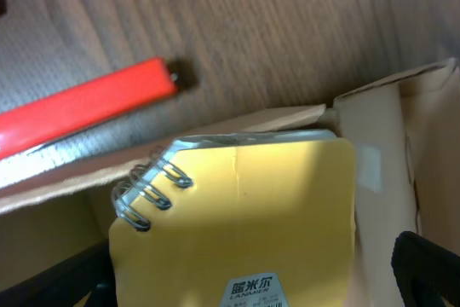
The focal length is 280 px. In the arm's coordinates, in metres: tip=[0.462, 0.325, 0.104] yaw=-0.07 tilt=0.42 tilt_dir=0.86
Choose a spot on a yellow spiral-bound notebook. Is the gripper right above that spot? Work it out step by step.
Yellow spiral-bound notebook: pixel (244, 241)
Spot straight below the gripper: (261, 253)
Error right in the image ≈ -0.009 m
Error up in the image ≈ 0.010 m
Image right, in the arm's axes = (cos(yaw), sin(yaw)) = (cos(-0.07), sin(-0.07)) = (0.998, -0.070)
Image up, in the arm's axes = (-sin(yaw), cos(yaw)) = (0.070, 0.998)
Move = error right · image right + error up · image up = -0.009 · (0.998, -0.070) + 0.010 · (0.070, 0.998) = (-0.008, 0.011) m
New position = tip + move = (0.462, 0.325) + (-0.008, 0.011) = (0.454, 0.336) m
Distance to move = √((-0.008)² + 0.011²) = 0.014 m
Lined up (within 0.02 m)? 0.014 < 0.02, so yes
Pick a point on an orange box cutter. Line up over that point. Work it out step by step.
Orange box cutter: pixel (86, 105)
Spot straight below the gripper: (261, 253)
Error right in the image ≈ -0.075 m
Error up in the image ≈ 0.054 m
Image right, in the arm's axes = (cos(yaw), sin(yaw)) = (cos(-0.07), sin(-0.07)) = (0.998, -0.070)
Image up, in the arm's axes = (-sin(yaw), cos(yaw)) = (0.070, 0.998)
Move = error right · image right + error up · image up = -0.075 · (0.998, -0.070) + 0.054 · (0.070, 0.998) = (-0.071, 0.059) m
New position = tip + move = (0.462, 0.325) + (-0.071, 0.059) = (0.391, 0.384) m
Distance to move = √((-0.071)² + 0.059²) = 0.092 m
Already lined up (within 0.02 m)? 0.092 ≥ 0.02, so no
